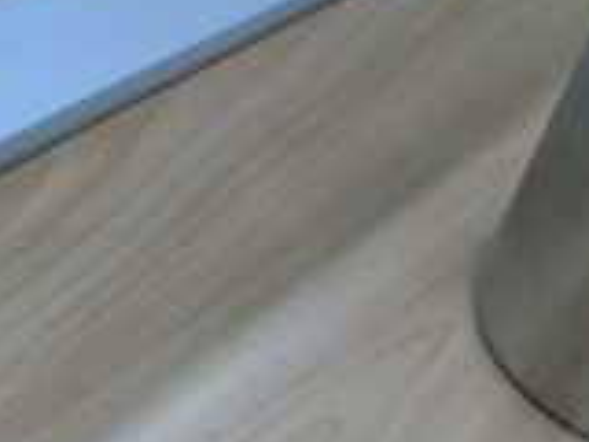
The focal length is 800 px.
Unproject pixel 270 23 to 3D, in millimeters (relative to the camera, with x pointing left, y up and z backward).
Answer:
(10, 80, -324)

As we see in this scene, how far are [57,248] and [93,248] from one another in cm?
1.1

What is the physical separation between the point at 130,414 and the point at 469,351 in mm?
98

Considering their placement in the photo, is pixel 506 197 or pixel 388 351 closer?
pixel 388 351

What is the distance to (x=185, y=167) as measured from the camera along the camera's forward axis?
0.27 m

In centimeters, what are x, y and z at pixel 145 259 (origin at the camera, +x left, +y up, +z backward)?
(4.5, -1.2, -23.8)

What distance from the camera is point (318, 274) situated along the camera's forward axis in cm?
24.4

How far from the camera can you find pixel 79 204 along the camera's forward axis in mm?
248

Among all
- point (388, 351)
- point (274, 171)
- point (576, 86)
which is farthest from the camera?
point (274, 171)

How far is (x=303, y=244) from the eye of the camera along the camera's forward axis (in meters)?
0.25

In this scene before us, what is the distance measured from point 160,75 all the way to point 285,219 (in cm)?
7.6

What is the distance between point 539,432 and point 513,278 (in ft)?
0.14

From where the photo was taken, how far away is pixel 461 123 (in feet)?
1.01

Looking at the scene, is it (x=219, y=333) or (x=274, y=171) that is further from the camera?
(x=274, y=171)

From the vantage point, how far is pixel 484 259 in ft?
0.85

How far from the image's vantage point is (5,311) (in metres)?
0.22

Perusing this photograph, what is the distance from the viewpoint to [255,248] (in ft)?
0.81

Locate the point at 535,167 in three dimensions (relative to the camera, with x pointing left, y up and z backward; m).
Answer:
(-0.061, 0.014, -0.208)

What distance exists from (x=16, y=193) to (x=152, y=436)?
95 mm

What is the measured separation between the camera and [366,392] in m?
0.22

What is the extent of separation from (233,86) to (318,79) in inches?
1.36

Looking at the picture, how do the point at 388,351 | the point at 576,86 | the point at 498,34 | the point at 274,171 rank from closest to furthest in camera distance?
1. the point at 576,86
2. the point at 388,351
3. the point at 274,171
4. the point at 498,34

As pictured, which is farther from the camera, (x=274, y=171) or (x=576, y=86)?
(x=274, y=171)
